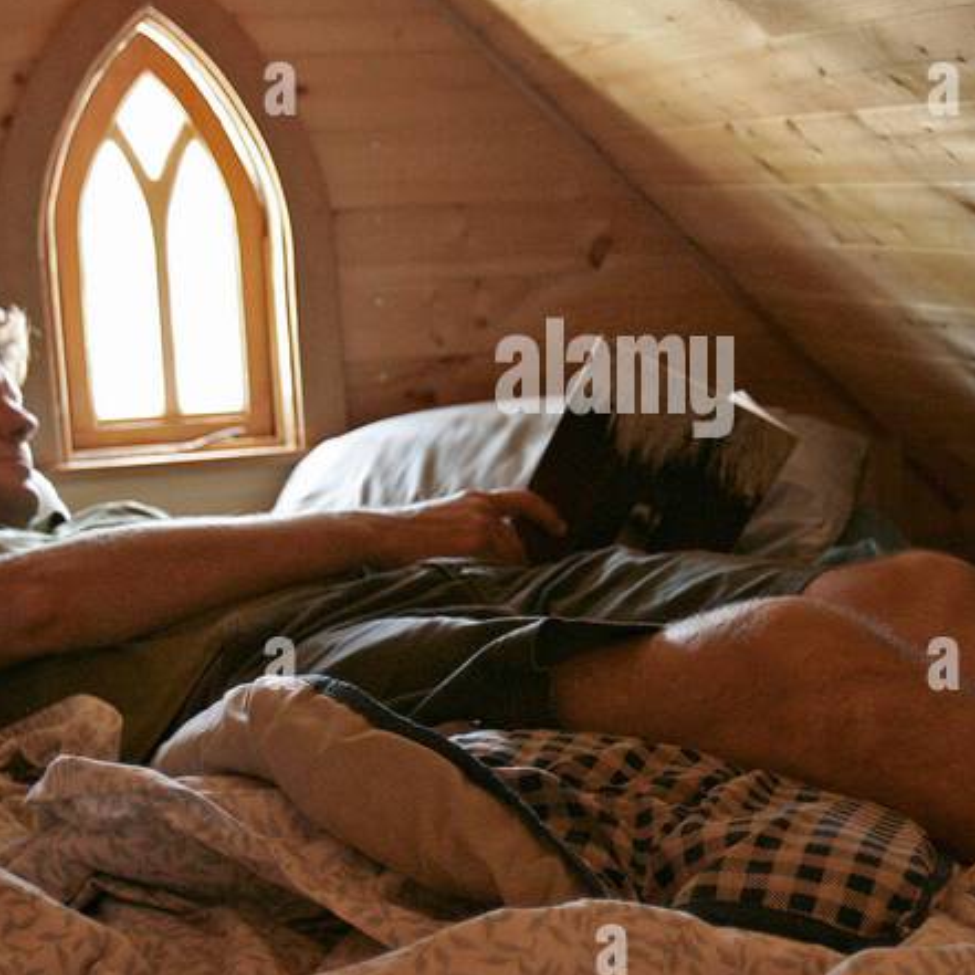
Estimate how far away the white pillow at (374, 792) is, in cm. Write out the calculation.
Edge pixels: (204, 712), (599, 893)
Real span ~ 33.8 cm
Span in the image = sqrt((599 - 204)**2 + (893 - 712)**2) = 434 px
Focal length ~ 1970 px
Depth = focal length * real span / span in the image = 1970 * 33.8 / 434 = 153.4 cm
